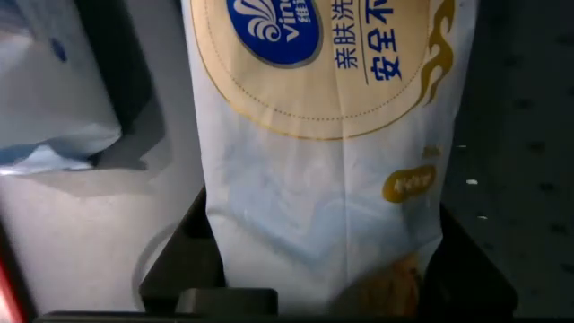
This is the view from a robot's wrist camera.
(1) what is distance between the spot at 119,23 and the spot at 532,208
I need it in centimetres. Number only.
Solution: 29.3
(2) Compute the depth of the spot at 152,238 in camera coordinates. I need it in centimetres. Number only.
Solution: 19.1
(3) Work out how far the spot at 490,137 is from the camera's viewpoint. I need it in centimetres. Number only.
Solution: 19.8
